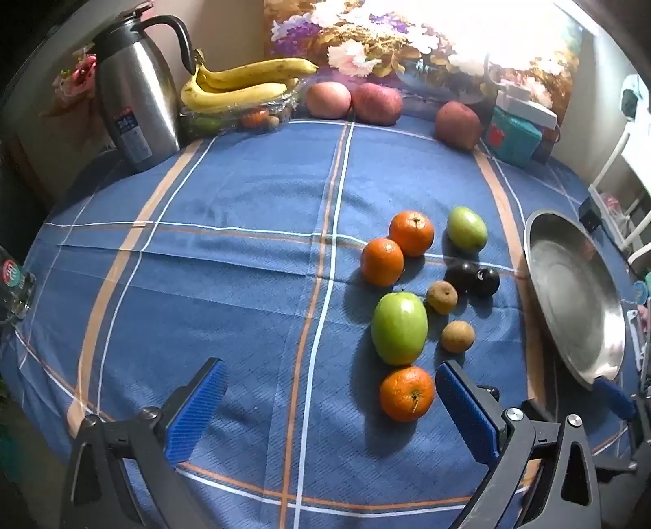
Point (x=310, y=211) appears at a camera distance of 23.2 centimeters.
The teal box at (x=515, y=137) appears at a camera distance of 26.2 centimeters.
Point (x=506, y=263) appears at a camera distance of 21.3 centimeters.
